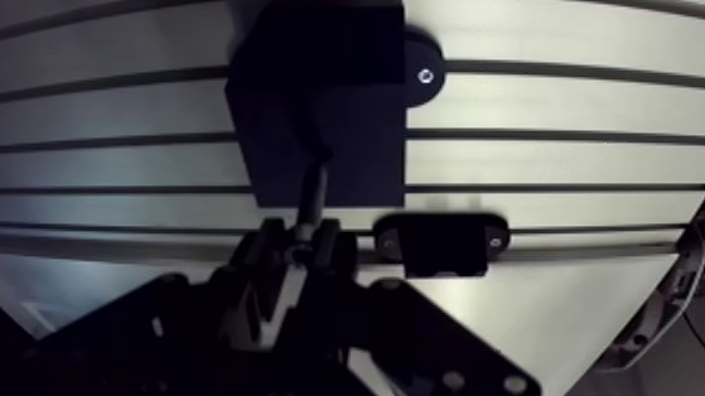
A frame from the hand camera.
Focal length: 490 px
To fit around the small black holder, the fingers should spread 5 cm.
The physical length of the small black holder comes to roughly 10 cm.
The small black holder appears at a camera distance of 35 cm.
